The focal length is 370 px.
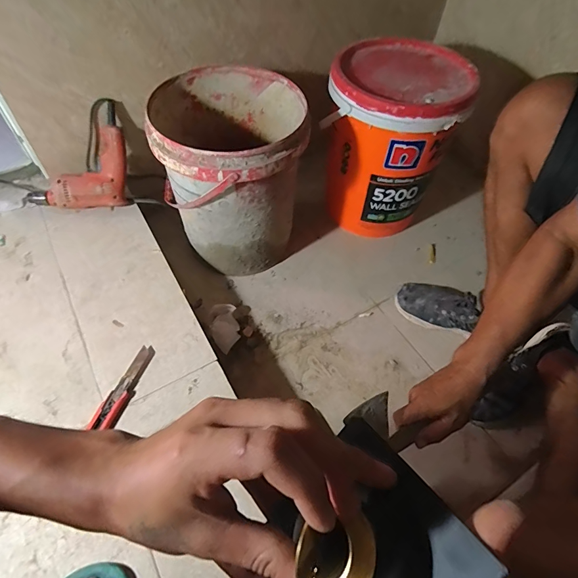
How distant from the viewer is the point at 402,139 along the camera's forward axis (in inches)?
30.42

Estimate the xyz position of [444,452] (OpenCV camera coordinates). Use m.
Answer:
(0.297, 0.312, 0.713)

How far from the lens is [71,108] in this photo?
0.810m

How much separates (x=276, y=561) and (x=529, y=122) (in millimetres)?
682

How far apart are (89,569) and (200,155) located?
0.627 metres

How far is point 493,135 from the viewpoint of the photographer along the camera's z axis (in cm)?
64.0

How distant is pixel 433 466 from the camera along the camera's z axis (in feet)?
2.291

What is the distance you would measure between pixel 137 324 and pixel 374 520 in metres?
0.639

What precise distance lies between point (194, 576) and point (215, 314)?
0.462m

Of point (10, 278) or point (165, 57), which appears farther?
point (165, 57)

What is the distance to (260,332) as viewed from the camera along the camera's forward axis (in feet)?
2.801

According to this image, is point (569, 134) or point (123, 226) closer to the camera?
point (569, 134)

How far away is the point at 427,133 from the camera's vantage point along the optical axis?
0.765 meters

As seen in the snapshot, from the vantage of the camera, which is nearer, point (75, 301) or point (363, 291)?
point (75, 301)

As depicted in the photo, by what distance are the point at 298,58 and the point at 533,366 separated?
0.932m

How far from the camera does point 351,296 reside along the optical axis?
91.5cm

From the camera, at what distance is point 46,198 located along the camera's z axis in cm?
85.7

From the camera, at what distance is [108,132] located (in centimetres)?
82.4

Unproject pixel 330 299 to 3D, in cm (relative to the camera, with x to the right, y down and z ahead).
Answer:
(10.2, 2.6, 91.1)

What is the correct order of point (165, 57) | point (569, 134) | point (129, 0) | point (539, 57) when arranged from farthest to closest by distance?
point (539, 57) → point (165, 57) → point (129, 0) → point (569, 134)

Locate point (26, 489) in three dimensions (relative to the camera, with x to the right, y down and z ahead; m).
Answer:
(-0.143, 0.109, 0.204)

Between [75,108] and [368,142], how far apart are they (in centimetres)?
63.9

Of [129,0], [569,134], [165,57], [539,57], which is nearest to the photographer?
[569,134]
